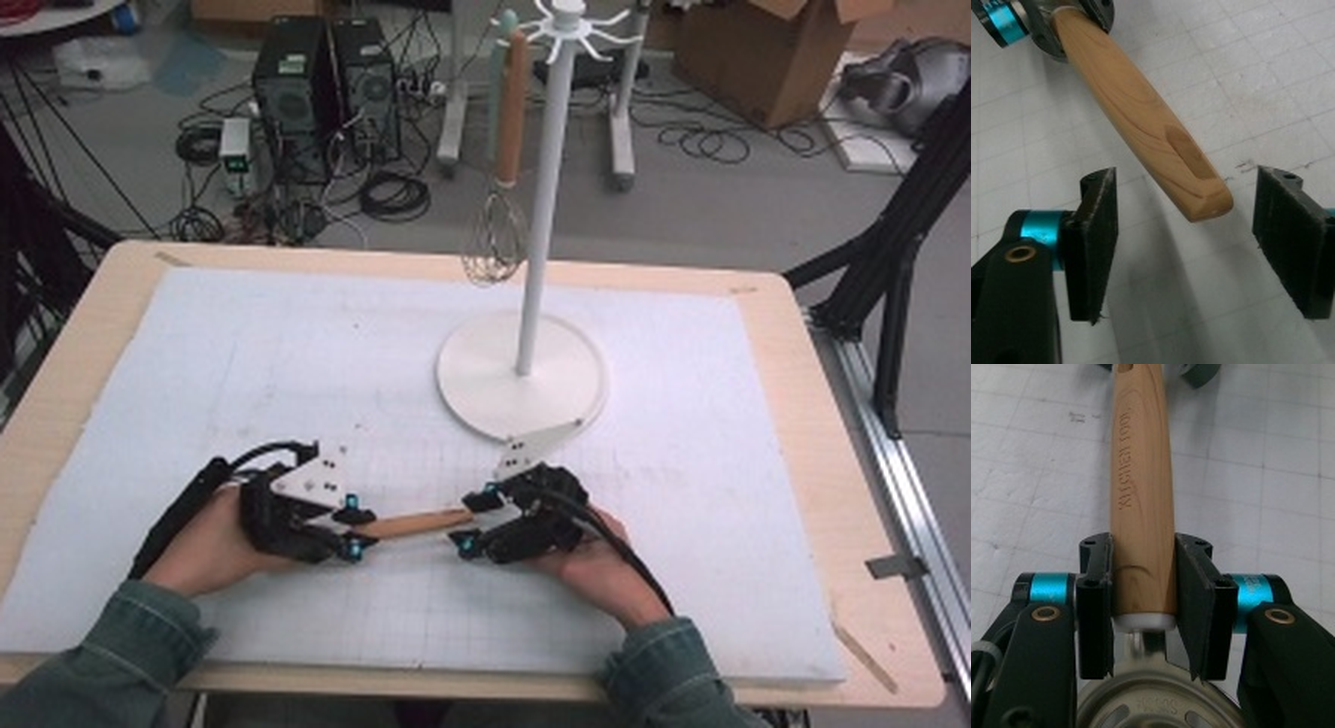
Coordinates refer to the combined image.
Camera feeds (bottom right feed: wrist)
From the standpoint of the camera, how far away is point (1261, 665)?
0.066 m

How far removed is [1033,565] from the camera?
0.418 feet

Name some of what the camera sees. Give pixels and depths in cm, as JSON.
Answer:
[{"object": "wooden handle", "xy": [1138, 484], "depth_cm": 9.1}]

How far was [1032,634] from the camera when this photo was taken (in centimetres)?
5.9

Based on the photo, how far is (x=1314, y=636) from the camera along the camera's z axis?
0.215 feet

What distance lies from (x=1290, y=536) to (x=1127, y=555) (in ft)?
0.269

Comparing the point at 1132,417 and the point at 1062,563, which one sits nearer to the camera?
the point at 1132,417

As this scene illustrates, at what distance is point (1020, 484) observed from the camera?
140mm

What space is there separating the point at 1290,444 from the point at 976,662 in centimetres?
15.2

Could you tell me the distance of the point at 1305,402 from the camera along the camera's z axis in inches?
6.57

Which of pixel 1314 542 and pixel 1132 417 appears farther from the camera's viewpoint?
pixel 1314 542

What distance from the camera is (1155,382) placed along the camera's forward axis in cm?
10.7

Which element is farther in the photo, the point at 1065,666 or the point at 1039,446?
the point at 1039,446

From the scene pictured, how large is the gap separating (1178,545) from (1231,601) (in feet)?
0.078

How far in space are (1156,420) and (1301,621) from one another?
67mm

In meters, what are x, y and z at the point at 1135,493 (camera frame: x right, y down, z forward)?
(-0.005, -0.014, 0.090)

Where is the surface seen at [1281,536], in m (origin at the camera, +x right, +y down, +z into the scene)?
(0.051, -0.004, 0.140)

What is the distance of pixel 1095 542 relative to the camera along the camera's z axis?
0.296 ft
